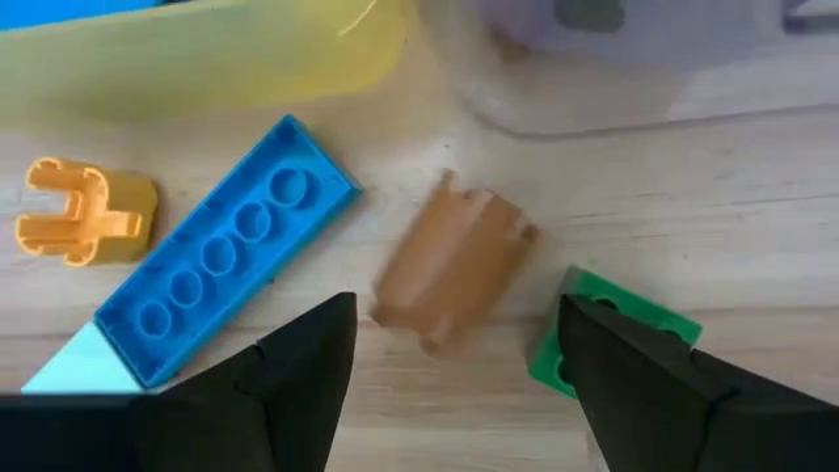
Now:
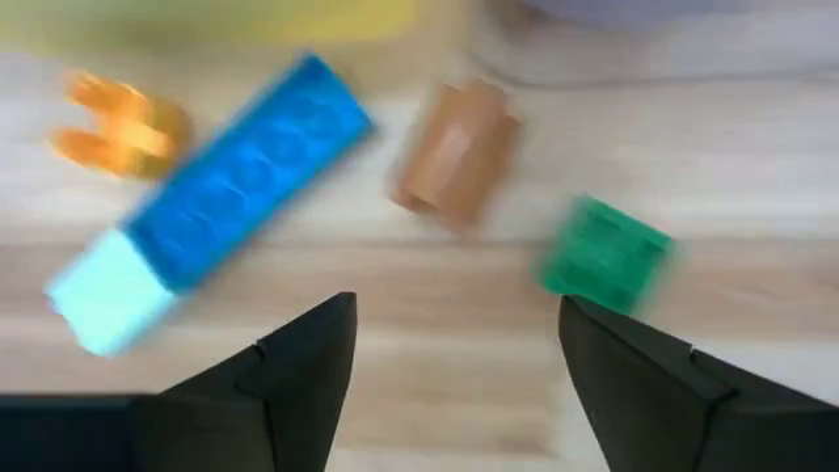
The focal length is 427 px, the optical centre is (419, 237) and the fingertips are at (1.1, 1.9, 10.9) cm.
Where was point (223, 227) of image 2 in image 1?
[198, 312]
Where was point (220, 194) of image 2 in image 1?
[194, 276]
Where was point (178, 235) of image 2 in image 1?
[150, 324]
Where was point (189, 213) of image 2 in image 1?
[161, 298]
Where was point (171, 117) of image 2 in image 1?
[143, 195]
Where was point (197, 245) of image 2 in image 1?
[171, 334]
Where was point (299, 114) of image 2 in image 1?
[277, 183]
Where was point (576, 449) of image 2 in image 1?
out of view
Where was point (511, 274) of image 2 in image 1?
[510, 357]
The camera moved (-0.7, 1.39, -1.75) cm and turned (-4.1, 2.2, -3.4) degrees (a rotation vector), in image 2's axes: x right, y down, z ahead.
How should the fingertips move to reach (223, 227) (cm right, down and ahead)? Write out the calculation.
Match in image 1: (198, 312)
Lens distortion: small
Corrected for the turn = (198, 312) rotated by (4.1, -2.2, 3.4) degrees = (176, 268)
Shift in x = 176 - 223 = -47 px
Pixels from centre = 176 - 419 = -243 px
Depth = (focal length * move right - pixels from centre * move ahead) / shift = (427 * (-0.7) - (-243) * (-1.75)) / (-47) = (-298.9 - 425.25) / (-47) = -724.15 / (-47) = 15.4 cm
Right of the camera = (x - centre x) * depth / focal length = (223 - 419) * 15.4 / 427 = -7.1 cm
Down from the camera = (y - centre y) * depth / focal length = (227 - 237) * 15.4 / 427 = -0.4 cm
Offset = (right, down, depth) - fingertips = (-7.1, -0.4, 15.4) - (1.1, 1.9, 10.9) = (-8.2, -2.3, 4.5) cm
Between the fingers? no
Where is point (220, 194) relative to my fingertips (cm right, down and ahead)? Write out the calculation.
Match in image 1: (194, 276)
Lens distortion: small
Corrected for the turn = (194, 276) rotated by (4.1, -2.2, 3.4) degrees = (172, 232)
Shift in x = 172 - 220 = -48 px
Pixels from centre = 172 - 419 = -247 px
Depth = (focal length * move right - pixels from centre * move ahead) / shift = (427 * (-0.7) - (-247) * (-1.75)) / (-48) = (-298.9 - 432.25) / (-48) = -731.15 / (-48) = 15.2 cm
Right of the camera = (x - centre x) * depth / focal length = (220 - 419) * 15.2 / 427 = -7.1 cm
Down from the camera = (y - centre y) * depth / focal length = (194 - 237) * 15.2 / 427 = -1.5 cm
Offset = (right, down, depth) - fingertips = (-7.1, -1.5, 15.2) - (1.1, 1.9, 10.9) = (-8.2, -3.4, 4.3) cm
Between the fingers? no
